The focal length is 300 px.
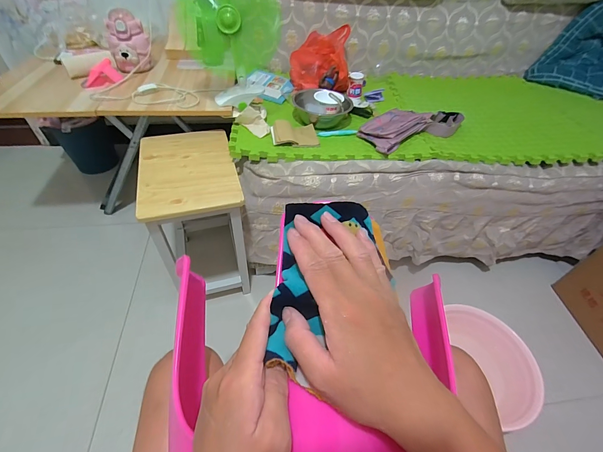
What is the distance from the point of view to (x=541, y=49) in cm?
136.9

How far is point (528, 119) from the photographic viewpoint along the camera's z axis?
115.0 centimetres

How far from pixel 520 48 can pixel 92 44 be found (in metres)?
1.802

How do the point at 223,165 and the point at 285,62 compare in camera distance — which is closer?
the point at 223,165

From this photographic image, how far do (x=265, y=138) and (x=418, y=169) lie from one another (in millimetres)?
443

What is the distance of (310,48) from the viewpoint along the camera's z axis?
1125 mm

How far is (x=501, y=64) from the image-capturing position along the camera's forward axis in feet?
4.467

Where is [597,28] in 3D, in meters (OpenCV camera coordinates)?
(1.290, -0.859, 1.296)

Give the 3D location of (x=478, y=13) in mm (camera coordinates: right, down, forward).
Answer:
(733, -883, 1235)

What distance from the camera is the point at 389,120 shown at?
0.934 meters

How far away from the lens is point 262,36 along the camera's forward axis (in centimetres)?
112.3

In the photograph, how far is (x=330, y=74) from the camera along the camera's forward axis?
1049mm

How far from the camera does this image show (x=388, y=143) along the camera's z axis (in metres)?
0.841

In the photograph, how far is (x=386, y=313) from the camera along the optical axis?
0.673ft

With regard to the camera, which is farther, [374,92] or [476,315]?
[374,92]

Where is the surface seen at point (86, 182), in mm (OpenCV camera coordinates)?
(-1013, -207, 1400)

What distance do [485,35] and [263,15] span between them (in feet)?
3.147

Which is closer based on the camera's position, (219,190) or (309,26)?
(219,190)

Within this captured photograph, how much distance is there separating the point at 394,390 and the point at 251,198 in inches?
26.50

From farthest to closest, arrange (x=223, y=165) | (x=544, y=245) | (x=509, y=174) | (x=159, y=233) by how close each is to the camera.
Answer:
1. (x=544, y=245)
2. (x=509, y=174)
3. (x=223, y=165)
4. (x=159, y=233)

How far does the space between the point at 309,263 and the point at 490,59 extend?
1618 mm

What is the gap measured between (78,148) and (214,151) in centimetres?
91.3

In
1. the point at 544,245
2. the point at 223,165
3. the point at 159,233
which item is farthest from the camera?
the point at 544,245
